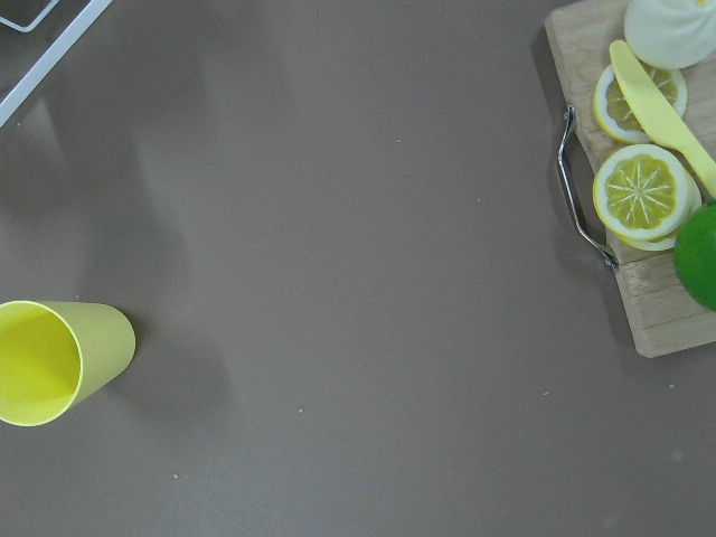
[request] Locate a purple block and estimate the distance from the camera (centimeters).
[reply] This photo doesn't show any purple block.
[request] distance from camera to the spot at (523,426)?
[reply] 37 centimeters
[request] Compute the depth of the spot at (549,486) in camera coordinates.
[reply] 37 centimeters
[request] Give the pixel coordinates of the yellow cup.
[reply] (50,359)
